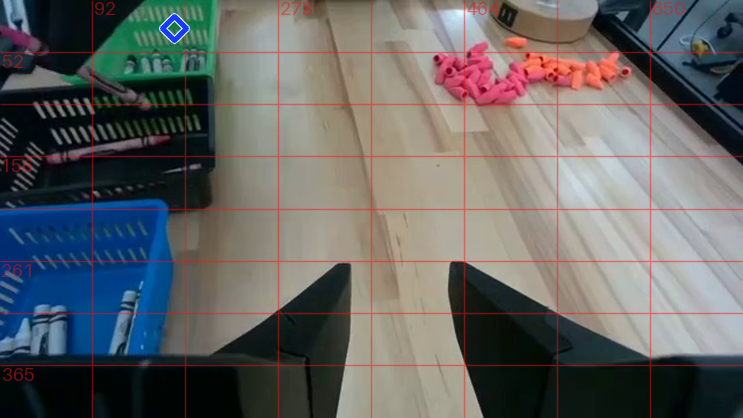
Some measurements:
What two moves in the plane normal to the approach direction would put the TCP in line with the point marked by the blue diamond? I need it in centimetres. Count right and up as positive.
(-22.2, +9.9)

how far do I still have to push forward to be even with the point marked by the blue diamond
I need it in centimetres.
35.3

